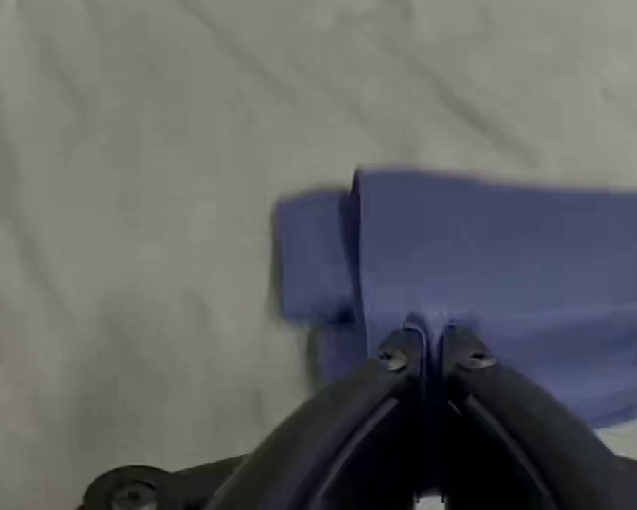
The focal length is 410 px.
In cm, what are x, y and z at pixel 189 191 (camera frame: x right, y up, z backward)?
(-6.0, 2.7, -18.9)

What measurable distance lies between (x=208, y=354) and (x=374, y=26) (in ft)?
0.70

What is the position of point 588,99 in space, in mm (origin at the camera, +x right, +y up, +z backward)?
(181, 99, -223)

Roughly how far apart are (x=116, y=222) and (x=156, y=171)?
1.24 inches

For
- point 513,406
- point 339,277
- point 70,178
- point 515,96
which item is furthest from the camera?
point 515,96

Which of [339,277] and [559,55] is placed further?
[559,55]

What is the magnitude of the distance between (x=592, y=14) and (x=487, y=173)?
244mm

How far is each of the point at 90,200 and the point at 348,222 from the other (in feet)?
0.41

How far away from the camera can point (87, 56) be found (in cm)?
21.6

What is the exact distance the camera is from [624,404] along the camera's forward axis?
14.2 centimetres

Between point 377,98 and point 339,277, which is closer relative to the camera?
point 339,277

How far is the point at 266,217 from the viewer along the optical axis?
0.608 ft

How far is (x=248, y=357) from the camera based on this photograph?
16.5cm

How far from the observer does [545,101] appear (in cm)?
22.0

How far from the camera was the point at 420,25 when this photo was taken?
24.2cm

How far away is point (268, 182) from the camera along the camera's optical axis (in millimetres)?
192

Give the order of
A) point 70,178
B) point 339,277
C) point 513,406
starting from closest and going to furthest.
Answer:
1. point 513,406
2. point 339,277
3. point 70,178

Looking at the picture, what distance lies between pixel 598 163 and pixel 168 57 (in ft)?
0.87

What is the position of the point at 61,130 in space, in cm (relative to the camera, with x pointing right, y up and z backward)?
(-14.3, 5.6, -19.6)

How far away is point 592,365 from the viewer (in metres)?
0.14

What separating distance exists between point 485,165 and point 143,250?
0.558 feet

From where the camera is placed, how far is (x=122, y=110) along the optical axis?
0.668 feet

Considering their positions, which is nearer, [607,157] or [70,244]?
[70,244]
